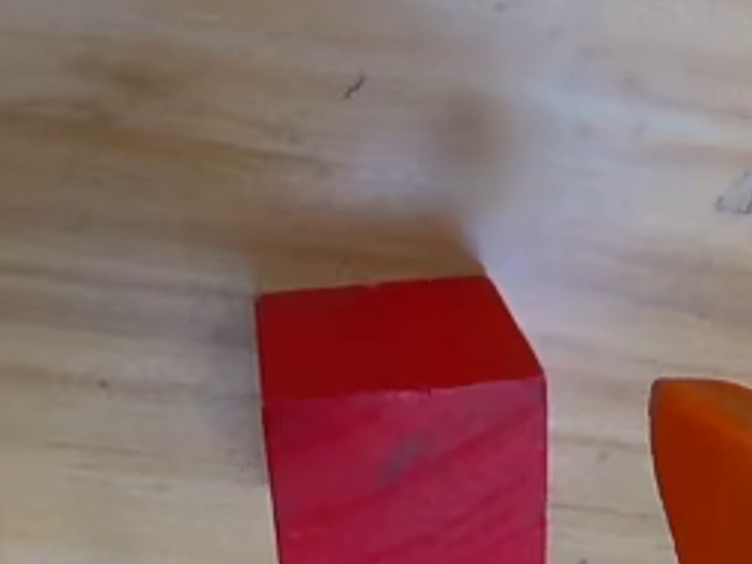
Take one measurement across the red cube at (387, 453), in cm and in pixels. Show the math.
Actual size ≈ 3.8 cm
Opposite edges: (269, 464), (545, 440)
Apparent size = √((545 - 269)² + (464 - 440)²) = 277 px
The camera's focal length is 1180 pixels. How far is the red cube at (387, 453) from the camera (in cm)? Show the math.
Distance = focal length × actual size / apparent size = 1180 × 3.8 / 277 = 16.2 cm
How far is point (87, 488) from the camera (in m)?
0.21
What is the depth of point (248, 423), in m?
0.21
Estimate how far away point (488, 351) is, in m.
0.17
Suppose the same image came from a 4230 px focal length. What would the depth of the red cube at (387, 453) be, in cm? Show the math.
Distance = focal length × actual size / apparent size = 4230 × 3.8 / 277 = 58.0 cm
